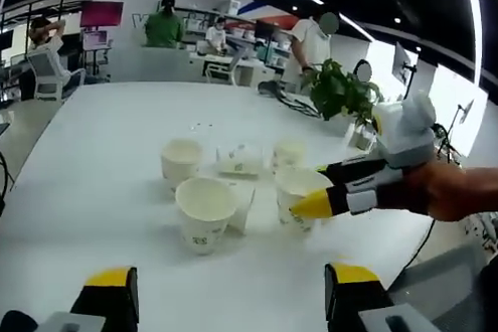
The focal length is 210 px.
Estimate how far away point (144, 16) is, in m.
3.273
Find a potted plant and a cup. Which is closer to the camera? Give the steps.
Potted plant: at (339, 94), depth ≈ 70.3 cm
Cup: at (205, 200), depth ≈ 25.3 cm
Compare the depths: 25.3 < 70.3
Answer: cup
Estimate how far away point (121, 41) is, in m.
3.259
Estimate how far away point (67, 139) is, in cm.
42.6
